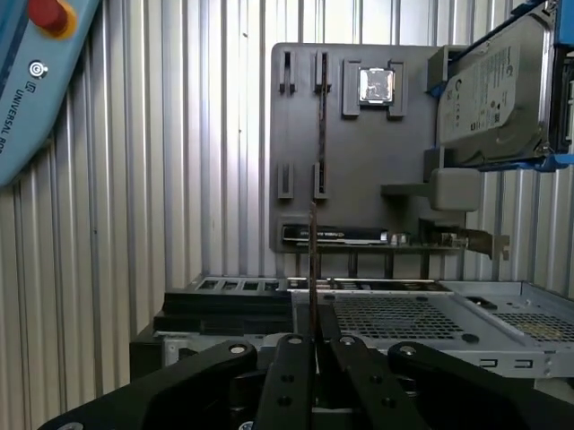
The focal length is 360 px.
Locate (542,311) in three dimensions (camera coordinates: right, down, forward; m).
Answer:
(0.236, 0.086, 0.326)

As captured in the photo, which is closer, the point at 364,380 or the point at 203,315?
the point at 364,380

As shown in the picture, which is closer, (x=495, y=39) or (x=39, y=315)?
(x=495, y=39)

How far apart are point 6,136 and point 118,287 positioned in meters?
0.181

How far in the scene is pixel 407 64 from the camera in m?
0.356

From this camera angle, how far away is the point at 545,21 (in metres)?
0.222

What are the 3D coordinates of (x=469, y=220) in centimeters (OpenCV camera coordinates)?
(19.7, 0.2, 38.1)

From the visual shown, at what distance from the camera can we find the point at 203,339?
0.219 metres

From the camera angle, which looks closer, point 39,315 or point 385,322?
point 385,322

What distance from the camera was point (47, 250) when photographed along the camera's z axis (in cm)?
37.7

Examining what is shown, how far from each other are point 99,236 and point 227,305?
8.38 inches

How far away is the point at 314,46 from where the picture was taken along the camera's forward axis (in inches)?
14.03

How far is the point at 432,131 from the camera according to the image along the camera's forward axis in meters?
0.365

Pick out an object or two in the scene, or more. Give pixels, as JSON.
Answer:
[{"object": "ram", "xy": [313, 270]}]

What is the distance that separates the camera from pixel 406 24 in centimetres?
36.3

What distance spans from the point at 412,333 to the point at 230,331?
121 millimetres

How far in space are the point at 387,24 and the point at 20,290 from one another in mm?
486

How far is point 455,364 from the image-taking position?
0.331 ft
